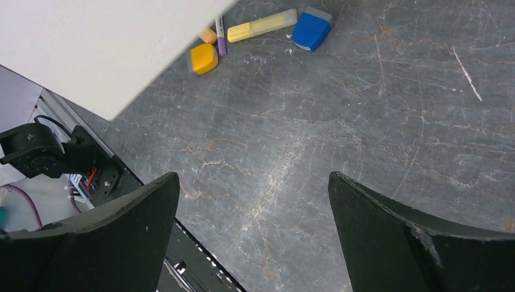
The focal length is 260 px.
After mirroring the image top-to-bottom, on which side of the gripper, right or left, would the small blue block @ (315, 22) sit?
Right
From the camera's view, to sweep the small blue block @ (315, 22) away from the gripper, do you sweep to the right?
Yes
